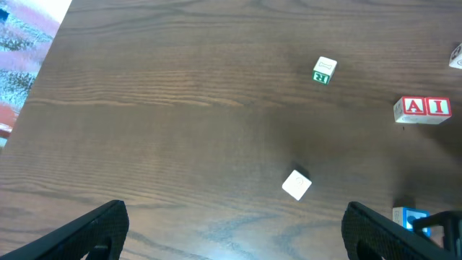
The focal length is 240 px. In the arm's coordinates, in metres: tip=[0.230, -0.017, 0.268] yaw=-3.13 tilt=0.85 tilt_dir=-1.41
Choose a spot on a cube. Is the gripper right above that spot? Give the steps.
Cube: pixel (325, 68)
Going straight down, the gripper lands at: (263, 221)
Gap right in the picture ≈ 0.114 m
Gap up in the picture ≈ 0.236 m
Picture right, in the arm's axes = (cos(yaw), sin(yaw)) = (cos(-3.13), sin(-3.13)) = (-1.000, -0.012)
Picture up, in the arm's axes = (-sin(yaw), cos(yaw)) = (0.012, -1.000)
Move = gap right × picture right + gap up × picture up = 0.114 × (-1.000, -0.012) + 0.236 × (0.012, -1.000) = (-0.111, -0.237) m
Goal = tip + move = (0.230, -0.017) + (-0.111, -0.237) = (0.119, -0.254) m
Distance to move = √((-0.111)² + (-0.237)²) = 0.262 m
Lined up (within 0.02 m)? 0.262 ≥ 0.02, so no
